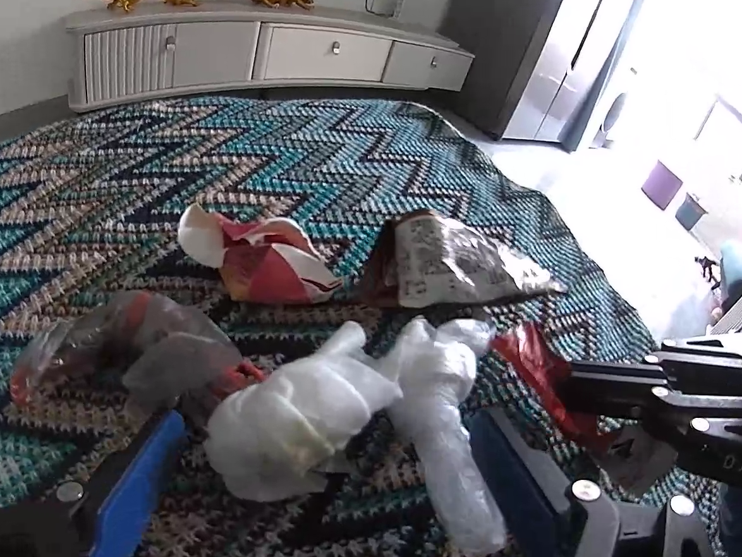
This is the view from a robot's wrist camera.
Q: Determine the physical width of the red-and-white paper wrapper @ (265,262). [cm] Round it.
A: 3 cm
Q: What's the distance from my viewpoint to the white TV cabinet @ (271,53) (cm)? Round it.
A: 116 cm
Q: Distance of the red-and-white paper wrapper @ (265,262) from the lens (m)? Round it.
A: 0.14 m
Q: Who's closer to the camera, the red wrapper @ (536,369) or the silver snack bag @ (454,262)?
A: the red wrapper
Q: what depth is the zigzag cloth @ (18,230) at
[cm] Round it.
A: 16 cm
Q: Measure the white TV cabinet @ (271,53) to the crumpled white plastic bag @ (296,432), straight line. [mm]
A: 1412 mm
